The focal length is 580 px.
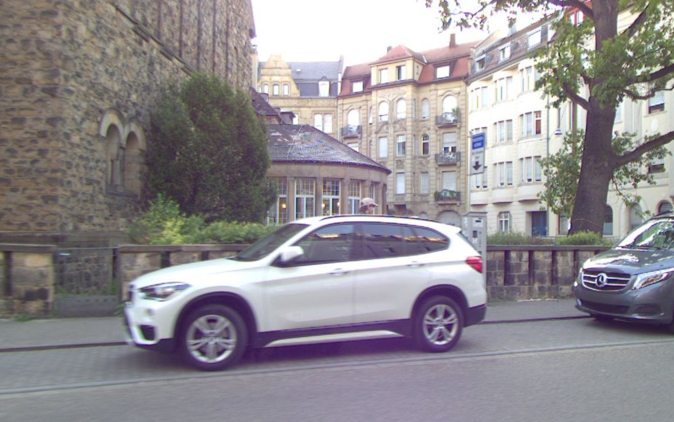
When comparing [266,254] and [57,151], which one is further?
[57,151]

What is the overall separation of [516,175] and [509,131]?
3998mm

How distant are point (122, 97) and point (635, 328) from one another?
13193 millimetres

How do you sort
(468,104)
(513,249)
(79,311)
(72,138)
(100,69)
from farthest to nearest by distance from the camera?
(468,104) → (100,69) → (72,138) → (513,249) → (79,311)

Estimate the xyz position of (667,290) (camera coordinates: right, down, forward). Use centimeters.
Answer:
(477, 110, 813)

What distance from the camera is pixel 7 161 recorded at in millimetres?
12575

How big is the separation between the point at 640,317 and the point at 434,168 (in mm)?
50070

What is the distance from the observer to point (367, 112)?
6327cm

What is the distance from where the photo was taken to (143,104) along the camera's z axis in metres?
16.9

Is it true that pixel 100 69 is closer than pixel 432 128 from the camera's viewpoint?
Yes

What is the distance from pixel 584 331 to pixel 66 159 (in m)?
10.8

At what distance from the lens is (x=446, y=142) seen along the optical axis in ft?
188

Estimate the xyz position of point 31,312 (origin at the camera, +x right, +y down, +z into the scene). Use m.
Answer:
(-4.53, 1.46, 9.00)

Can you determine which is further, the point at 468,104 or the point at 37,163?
the point at 468,104

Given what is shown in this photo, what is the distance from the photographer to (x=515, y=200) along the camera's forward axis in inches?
1893

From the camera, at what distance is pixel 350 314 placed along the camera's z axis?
6.62m

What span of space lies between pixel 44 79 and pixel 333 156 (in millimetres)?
19827

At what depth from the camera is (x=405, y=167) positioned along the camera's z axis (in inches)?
2302

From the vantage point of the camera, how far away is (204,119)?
1619 centimetres

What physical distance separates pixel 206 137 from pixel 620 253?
11501mm

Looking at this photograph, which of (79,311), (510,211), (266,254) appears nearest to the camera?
(266,254)

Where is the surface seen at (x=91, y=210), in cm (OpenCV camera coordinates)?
(-572, -2, 1407)

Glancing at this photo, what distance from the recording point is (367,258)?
6.76m
